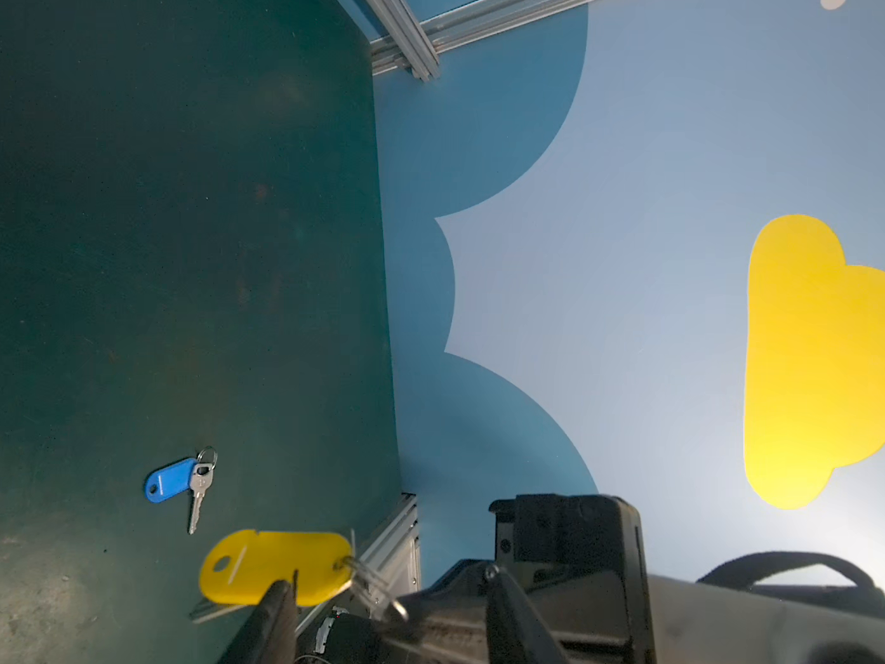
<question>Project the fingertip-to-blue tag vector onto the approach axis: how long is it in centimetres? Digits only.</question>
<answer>19.4</answer>
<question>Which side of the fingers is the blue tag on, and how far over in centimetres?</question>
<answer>left by 16.6</answer>
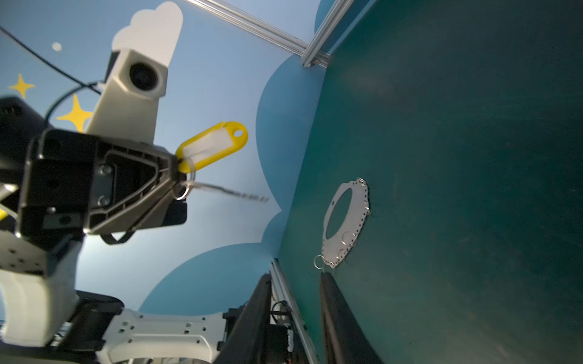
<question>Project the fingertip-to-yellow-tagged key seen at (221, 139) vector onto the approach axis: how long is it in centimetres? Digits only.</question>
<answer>4.7</answer>
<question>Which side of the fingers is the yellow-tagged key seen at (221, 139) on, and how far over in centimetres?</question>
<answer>left by 3.8</answer>
